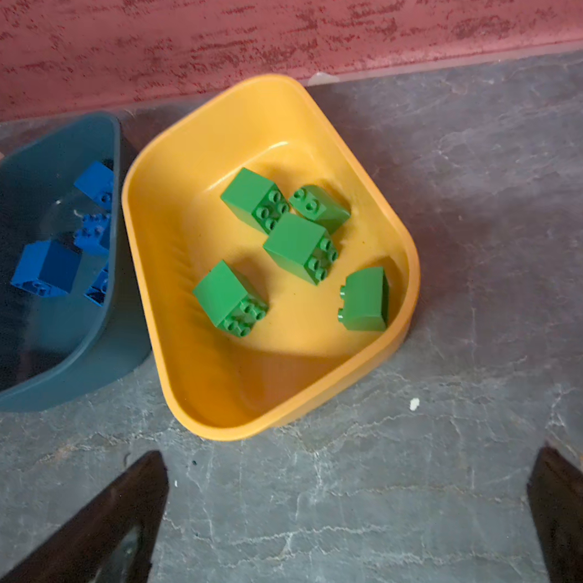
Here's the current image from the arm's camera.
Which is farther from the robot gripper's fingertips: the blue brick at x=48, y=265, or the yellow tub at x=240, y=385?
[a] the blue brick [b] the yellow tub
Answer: [a]
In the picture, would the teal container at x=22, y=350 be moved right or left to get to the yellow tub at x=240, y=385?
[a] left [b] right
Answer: [b]
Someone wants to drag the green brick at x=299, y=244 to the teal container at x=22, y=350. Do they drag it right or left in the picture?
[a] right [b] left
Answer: [b]
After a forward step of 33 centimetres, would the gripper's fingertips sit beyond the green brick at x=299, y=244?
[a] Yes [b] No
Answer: [a]
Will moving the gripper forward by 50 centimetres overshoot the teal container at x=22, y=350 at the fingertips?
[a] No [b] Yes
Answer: [b]
